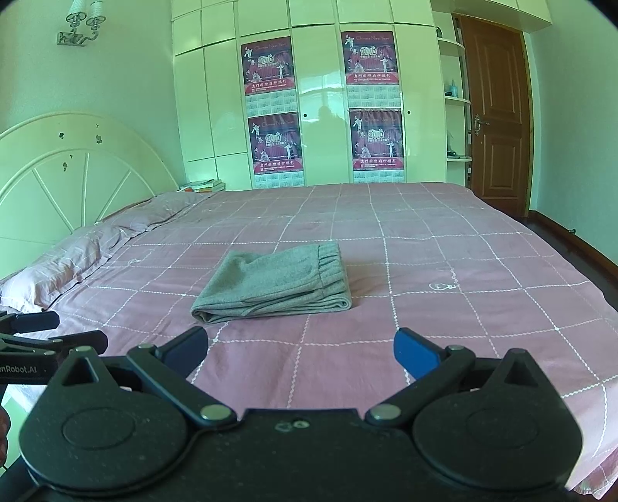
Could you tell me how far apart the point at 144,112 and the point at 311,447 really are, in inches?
85.1 inches
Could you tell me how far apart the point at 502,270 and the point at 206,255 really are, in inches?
31.9 inches
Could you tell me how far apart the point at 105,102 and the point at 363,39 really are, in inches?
68.5 inches
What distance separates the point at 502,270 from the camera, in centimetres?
57.6 centimetres
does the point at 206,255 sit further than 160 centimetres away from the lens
no
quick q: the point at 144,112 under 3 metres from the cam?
yes
